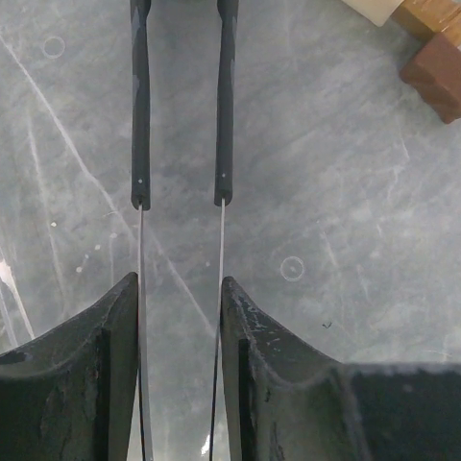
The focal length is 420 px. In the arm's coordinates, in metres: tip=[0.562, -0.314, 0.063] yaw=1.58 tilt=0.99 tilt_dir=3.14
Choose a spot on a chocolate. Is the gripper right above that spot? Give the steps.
Chocolate: pixel (453, 86)
Going straight down, the gripper lands at: (185, 280)
Error right in the image ≈ 0.112 m
Error up in the image ≈ 0.081 m
Image right, in the arm's axes = (cos(yaw), sin(yaw)) = (cos(1.58), sin(1.58)) = (-0.009, 1.000)
Image up, in the arm's axes = (-sin(yaw), cos(yaw)) = (-1.000, -0.009)
Move = error right × image right + error up × image up = 0.112 × (-0.009, 1.000) + 0.081 × (-1.000, -0.009) = (-0.082, 0.111) m
New position = tip + move = (0.562, -0.314) + (-0.082, 0.111) = (0.480, -0.203) m
Distance to move = √((-0.082)² + 0.111²) = 0.138 m
Lined up (within 0.02 m)? 0.138 ≥ 0.02, so no
